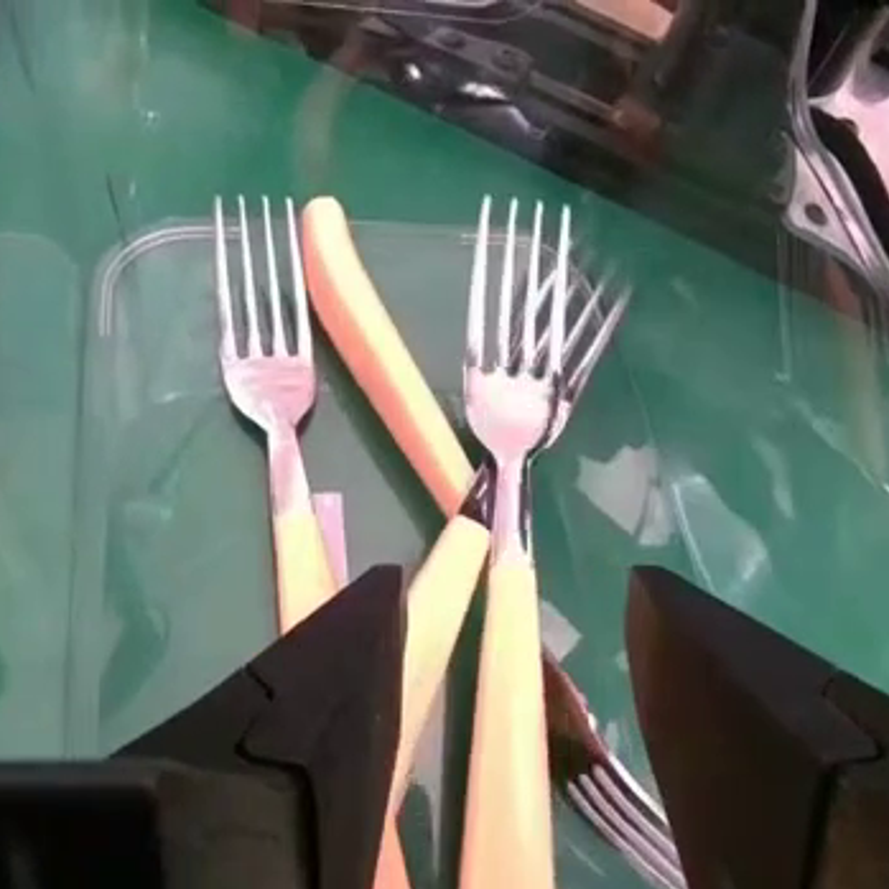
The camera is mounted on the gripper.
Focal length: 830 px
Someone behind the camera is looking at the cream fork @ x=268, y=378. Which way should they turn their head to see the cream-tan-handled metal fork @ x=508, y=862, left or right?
Right.
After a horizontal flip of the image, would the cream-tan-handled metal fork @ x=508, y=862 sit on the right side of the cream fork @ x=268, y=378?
No.
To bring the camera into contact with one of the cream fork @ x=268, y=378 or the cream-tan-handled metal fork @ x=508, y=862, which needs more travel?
The cream fork.
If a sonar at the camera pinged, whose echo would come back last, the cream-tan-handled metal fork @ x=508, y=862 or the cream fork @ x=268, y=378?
The cream fork.
